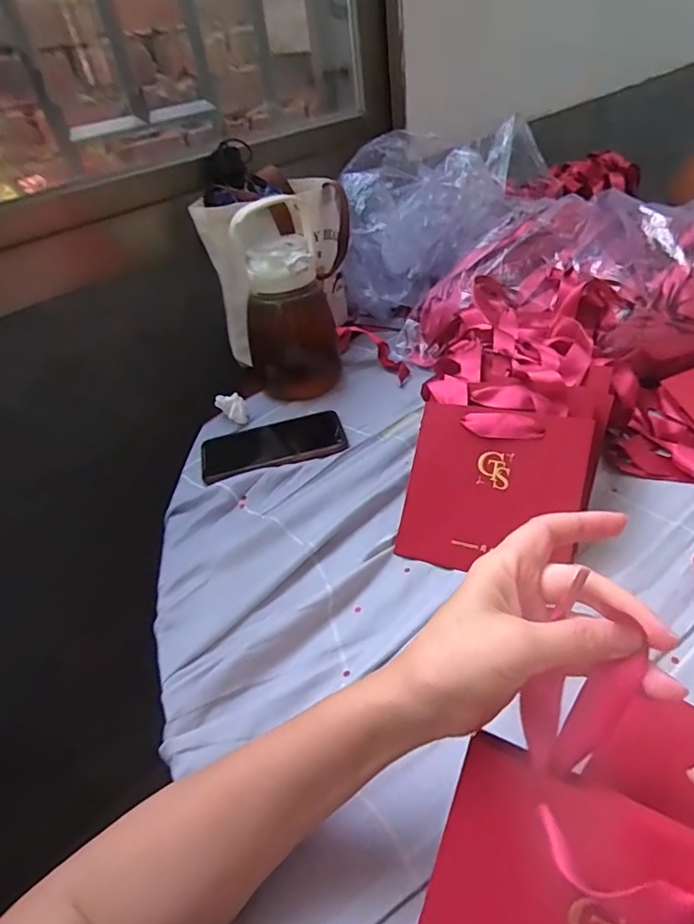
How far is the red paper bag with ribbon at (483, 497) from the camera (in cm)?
42.7
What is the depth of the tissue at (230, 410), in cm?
63.6
